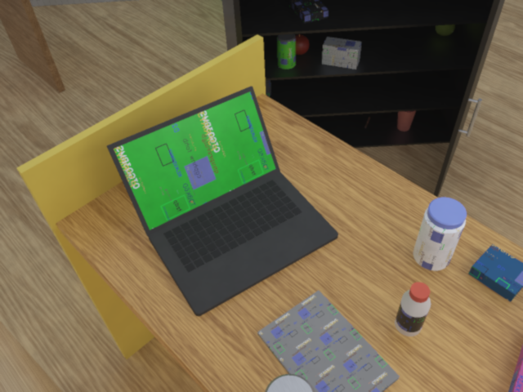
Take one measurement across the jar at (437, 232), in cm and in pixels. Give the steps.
True span ≈ 6.7 cm
Edges: (421, 226), (458, 241)
Apparent span = sqrt((458 - 421)^2 + (241 - 226)^2) = 40 px
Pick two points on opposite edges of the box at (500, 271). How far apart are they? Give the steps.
True span ≈ 7.6 cm
Edges: (489, 288), (511, 255)
Apparent span = sqrt((511 - 489)^2 + (288 - 255)^2) = 40 px
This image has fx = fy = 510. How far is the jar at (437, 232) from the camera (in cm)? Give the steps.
Depth = focal length * true span / apparent span = 510 * 6.7 / 40 = 85.4 cm
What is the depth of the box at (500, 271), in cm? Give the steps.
Depth = focal length * true span / apparent span = 510 * 7.6 / 40 = 96.9 cm
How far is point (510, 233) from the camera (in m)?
1.81
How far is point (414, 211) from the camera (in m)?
1.05
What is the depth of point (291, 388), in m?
0.71
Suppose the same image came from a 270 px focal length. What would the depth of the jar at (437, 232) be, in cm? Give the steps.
Depth = focal length * true span / apparent span = 270 * 6.7 / 40 = 45.2 cm
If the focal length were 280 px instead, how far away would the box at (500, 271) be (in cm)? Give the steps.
Depth = focal length * true span / apparent span = 280 * 7.6 / 40 = 53.2 cm
